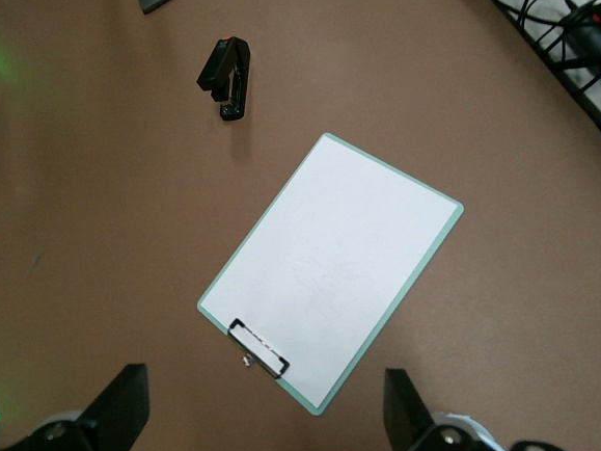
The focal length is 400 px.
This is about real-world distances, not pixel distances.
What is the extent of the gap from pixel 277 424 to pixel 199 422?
105 millimetres

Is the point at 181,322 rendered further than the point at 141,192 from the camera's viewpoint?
No

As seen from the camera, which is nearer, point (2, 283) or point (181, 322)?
point (181, 322)

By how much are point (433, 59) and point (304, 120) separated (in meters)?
0.20

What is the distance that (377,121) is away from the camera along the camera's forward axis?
56.7 centimetres

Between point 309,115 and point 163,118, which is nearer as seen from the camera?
point 309,115

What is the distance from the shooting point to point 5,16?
37.67 inches

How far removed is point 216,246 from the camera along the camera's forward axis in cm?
57.9

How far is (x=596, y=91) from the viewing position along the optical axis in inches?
19.58

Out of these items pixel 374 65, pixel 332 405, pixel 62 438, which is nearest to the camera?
pixel 62 438

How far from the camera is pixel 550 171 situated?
1.564 ft

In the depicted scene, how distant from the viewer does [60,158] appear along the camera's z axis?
29.11 inches

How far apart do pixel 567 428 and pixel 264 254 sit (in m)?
0.39

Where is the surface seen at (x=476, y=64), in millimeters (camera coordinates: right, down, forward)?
(241, -219, 550)

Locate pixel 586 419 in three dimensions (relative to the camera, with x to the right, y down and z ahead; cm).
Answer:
(28.1, 19.0, 39.1)

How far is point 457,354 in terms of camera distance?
0.44m

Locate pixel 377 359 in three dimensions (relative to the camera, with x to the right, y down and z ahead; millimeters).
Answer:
(89, 156, 467)

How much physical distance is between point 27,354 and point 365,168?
59.3cm

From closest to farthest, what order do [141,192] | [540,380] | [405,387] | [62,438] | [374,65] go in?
[62,438]
[405,387]
[540,380]
[374,65]
[141,192]

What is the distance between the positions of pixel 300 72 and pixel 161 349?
1.524 feet

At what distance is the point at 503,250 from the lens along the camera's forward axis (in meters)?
0.46

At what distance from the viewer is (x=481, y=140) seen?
1.685 ft

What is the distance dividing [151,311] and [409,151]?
427mm
